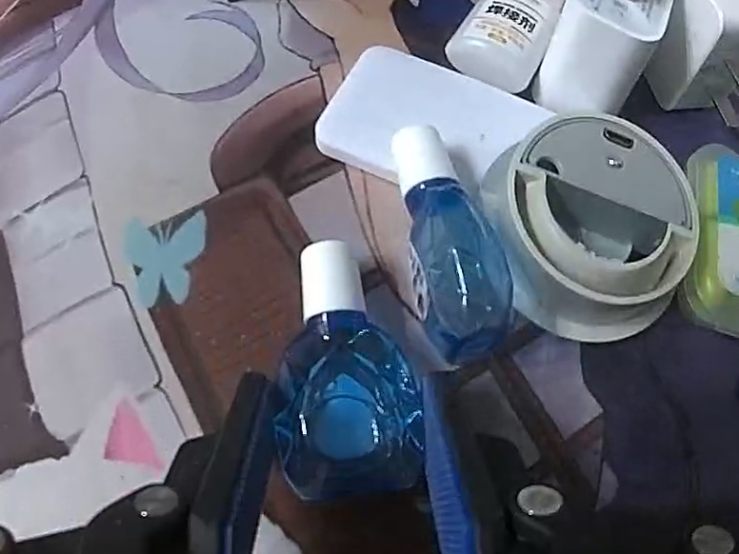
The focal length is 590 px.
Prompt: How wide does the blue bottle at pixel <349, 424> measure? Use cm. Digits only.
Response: 2.7

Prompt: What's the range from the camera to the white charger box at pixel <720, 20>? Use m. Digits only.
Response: 0.127

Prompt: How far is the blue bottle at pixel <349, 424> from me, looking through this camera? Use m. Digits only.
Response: 0.112

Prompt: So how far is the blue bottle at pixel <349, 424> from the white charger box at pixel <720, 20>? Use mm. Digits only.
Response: 139

